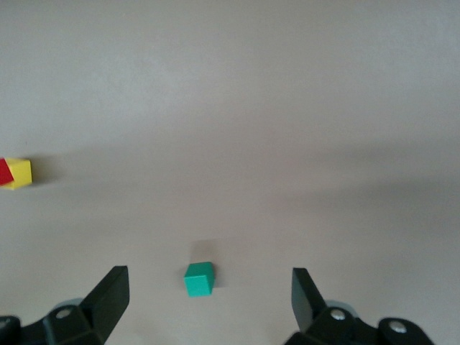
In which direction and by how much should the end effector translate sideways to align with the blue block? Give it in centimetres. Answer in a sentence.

Lining my fingers up with the blue block takes a sideways move of 5 cm left.

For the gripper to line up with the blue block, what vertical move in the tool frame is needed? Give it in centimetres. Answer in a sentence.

Viewed through the wrist-mounted camera, the blue block is displaced vertically from the gripper's boresight by 20 cm down.

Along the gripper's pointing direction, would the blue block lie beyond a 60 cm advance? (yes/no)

No

